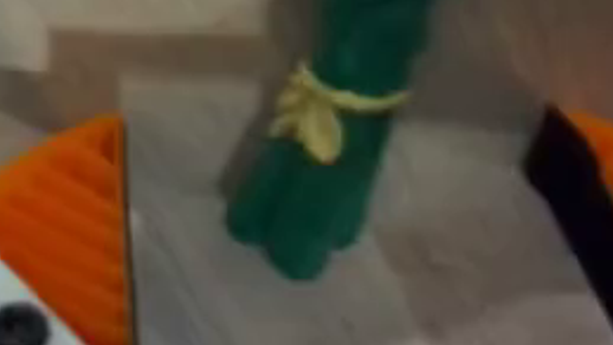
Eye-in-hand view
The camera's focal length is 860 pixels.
Measured in 3D, the distance from pixel (491, 15) to pixel (479, 55) is 0.4 inches.
The scene depth at pixel (491, 15) is 7.7 inches.
Depth-wise, of pixel (173, 282) and pixel (183, 53), the nearer is pixel (183, 53).
The Euclidean distance from pixel (183, 53) to pixel (173, 282) measures 2.5 inches.
Along the camera's viewing axis, pixel (247, 315) is 9.1 inches out.
The segment joining pixel (334, 90) and pixel (403, 164) has a length of 1.4 inches.
Measured from the camera, pixel (334, 90) is 7.2 inches away.
